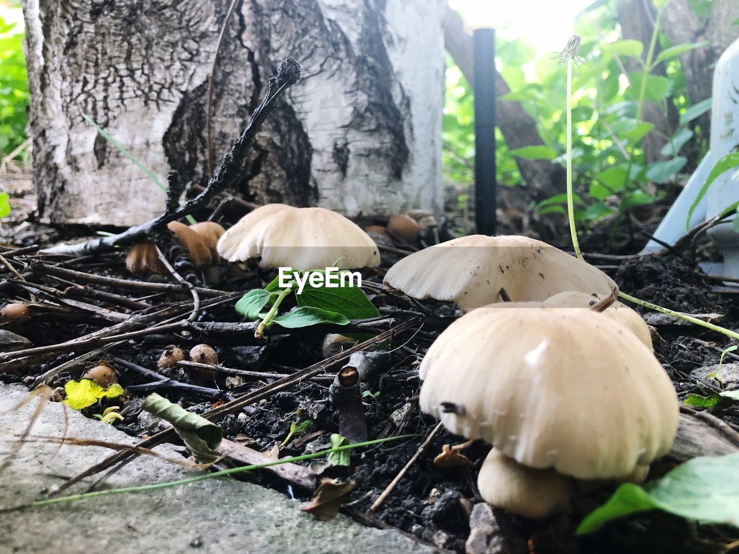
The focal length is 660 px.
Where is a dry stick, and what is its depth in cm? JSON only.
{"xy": [242, 403], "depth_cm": 22.2}
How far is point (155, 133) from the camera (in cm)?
37.4
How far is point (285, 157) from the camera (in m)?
0.38
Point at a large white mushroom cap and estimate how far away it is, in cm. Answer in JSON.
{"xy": [552, 390], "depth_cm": 15.5}
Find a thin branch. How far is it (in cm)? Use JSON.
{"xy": [217, 179], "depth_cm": 28.8}
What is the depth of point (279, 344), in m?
0.27
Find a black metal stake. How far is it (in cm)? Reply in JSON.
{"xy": [485, 131], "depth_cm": 45.5}
